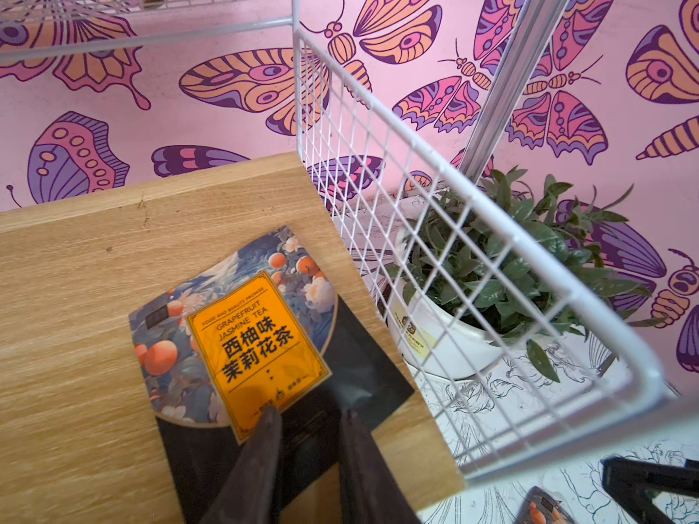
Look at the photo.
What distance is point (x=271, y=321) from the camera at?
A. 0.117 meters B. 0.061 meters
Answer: A
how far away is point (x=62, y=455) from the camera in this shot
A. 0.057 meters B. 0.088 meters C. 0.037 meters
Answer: B
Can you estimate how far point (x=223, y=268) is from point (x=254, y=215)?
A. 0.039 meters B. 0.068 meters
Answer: A
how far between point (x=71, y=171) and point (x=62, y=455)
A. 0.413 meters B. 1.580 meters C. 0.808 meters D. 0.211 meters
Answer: A
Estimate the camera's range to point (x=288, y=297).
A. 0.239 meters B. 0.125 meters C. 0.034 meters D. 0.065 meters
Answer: B
